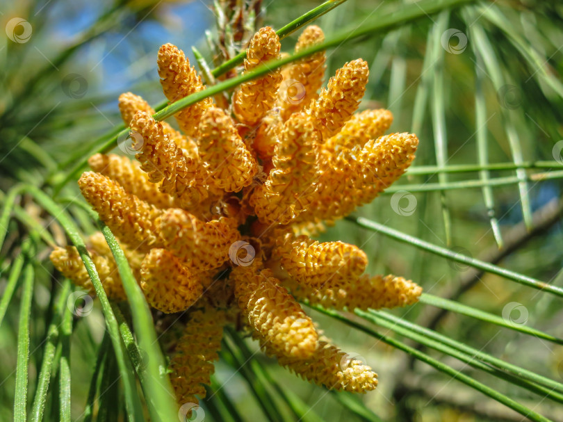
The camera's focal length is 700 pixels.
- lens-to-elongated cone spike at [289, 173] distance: 11 cm
